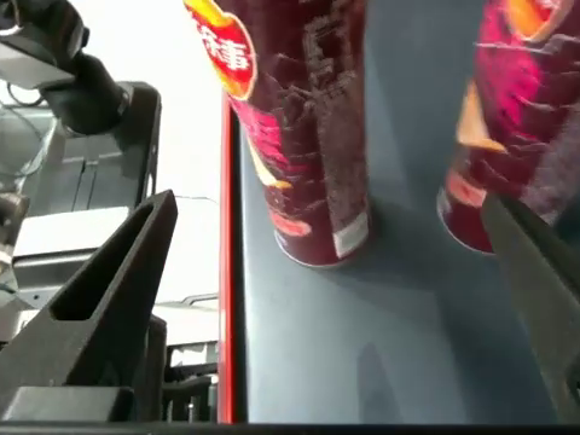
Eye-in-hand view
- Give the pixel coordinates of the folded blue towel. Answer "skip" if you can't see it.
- skip
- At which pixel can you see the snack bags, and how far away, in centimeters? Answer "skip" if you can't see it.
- skip
- Do you see a shelf anywhere?
- Yes
- Depth to the red edge strip at pixel [228, 242], please. Give it in centimeters. A rough figure will do. Answer "skip" if you can't see it.
- About 28 centimetres
